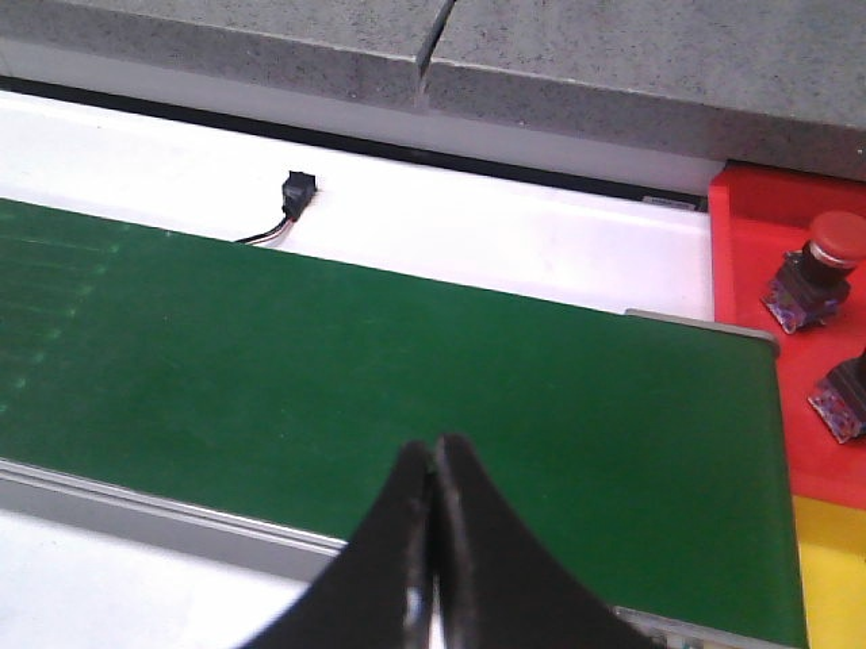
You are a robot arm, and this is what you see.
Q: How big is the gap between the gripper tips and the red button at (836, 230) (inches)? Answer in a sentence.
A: Right now, the red button at (836, 230) is 14.3 inches from the gripper tips.
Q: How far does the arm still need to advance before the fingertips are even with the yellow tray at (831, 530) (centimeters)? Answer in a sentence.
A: To be level with the yellow tray at (831, 530), the gripper must still advance 18.2 centimeters.
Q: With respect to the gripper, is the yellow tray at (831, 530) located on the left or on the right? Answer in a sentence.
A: With the gripper as reference, the yellow tray at (831, 530) sits to the right.
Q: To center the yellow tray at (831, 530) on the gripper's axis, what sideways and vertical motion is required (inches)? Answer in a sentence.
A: It's 7.8 inches right and 6.0 inches down in the gripper's frame.
